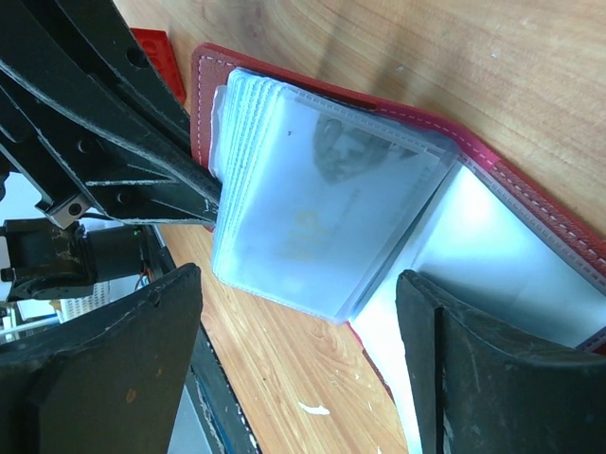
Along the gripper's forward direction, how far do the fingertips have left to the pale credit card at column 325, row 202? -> approximately 0.3 inches
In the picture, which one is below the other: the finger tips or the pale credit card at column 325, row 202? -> the finger tips
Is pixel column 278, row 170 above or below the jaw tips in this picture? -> above
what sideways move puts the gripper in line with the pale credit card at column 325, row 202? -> right by 0.4 inches
